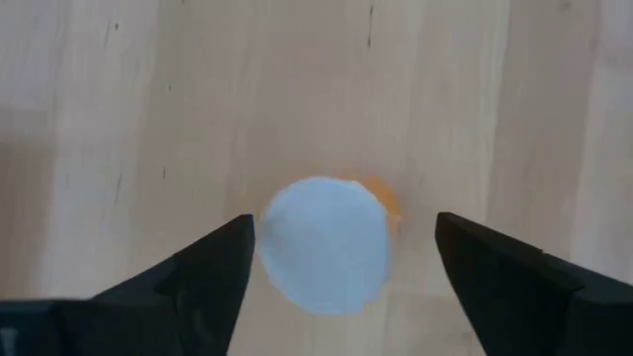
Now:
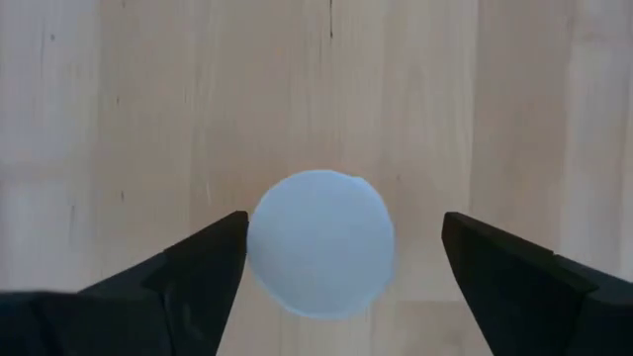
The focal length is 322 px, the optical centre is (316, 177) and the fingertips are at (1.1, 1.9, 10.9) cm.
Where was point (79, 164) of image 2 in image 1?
[127, 148]
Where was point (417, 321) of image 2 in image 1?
[424, 318]
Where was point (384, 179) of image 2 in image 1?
[406, 180]
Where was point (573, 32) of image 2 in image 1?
[596, 54]
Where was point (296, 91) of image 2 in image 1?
[332, 94]
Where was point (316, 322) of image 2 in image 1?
[326, 317]
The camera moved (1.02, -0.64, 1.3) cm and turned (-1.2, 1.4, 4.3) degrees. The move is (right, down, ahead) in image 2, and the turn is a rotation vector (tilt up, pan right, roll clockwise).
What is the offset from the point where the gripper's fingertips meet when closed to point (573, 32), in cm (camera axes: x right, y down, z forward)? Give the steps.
Same point in image 1: (596, 54)
Lens distortion: small
Without the rotation = (596, 54) rotated by (1.2, -1.4, -4.3) degrees = (575, 29)
Parallax in y = 29 - 32 = -3 px, too small to triangulate
Estimated depth ≈ 16.0 cm
Right of the camera ≈ 12.9 cm
Down from the camera ≈ -7.3 cm
From the fingertips = (right, down, depth) - fingertips = (12.9, -7.3, 16.0) - (1.1, 1.9, 10.9) = (11.8, -9.2, 5.1) cm
Would the fingertips close on that exact spot? no
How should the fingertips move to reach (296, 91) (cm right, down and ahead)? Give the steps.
Same point in image 1: (332, 94)
Lens distortion: small
Without the rotation = (332, 94) rotated by (1.2, -1.4, -4.3) degrees = (318, 86)
Parallax in x = 318 - 296 = 22 px
Pixels from centre = 318 - 316 = 2 px
Depth = (focal length · move right - pixels from centre · move ahead) / parallax = (322 · 1.02 - 2 · 1.3) / 22 = (328.44 - 2.6) / 22 = 325.84 / 22 = 14.8 cm
Right of the camera = (x - centre x) · depth / focal length = (296 - 316) · 14.8 / 322 = -0.9 cm
Down from the camera = (y - centre y) · depth / focal length = (91 - 177) · 14.8 / 322 = -4.0 cm
From the fingertips = (right, down, depth) - fingertips = (-0.9, -4.0, 14.8) - (1.1, 1.9, 10.9) = (-2.0, -5.9, 3.9) cm
Would the fingertips close on that exact spot? no
